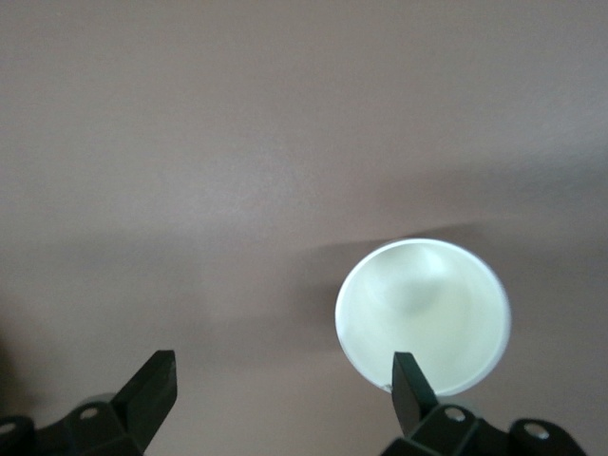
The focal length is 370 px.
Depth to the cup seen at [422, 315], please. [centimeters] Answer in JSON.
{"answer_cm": 24.2}
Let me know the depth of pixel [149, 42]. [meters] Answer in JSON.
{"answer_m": 0.268}
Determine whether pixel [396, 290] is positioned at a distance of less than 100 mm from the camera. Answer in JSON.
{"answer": false}
